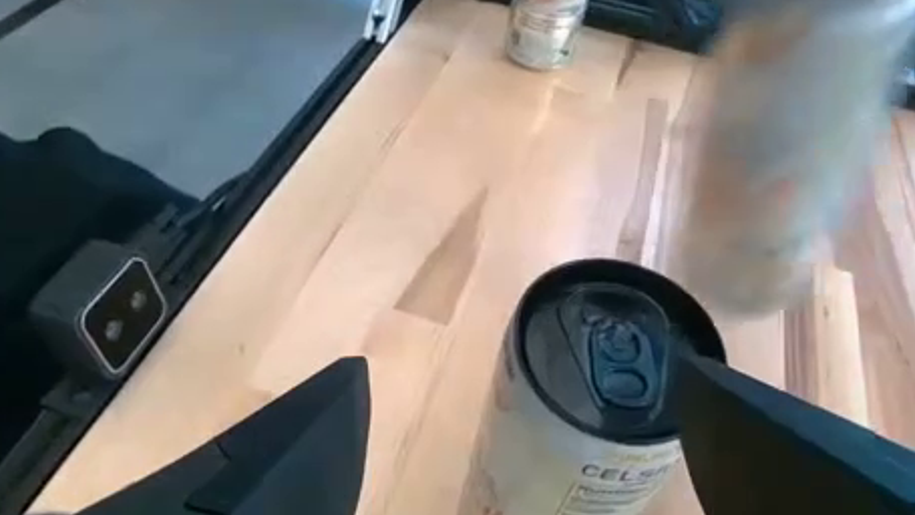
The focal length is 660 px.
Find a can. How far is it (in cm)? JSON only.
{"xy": [574, 459], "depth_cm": 15.5}
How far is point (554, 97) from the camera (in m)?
0.502
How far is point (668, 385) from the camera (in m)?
0.158
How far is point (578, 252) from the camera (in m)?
0.398
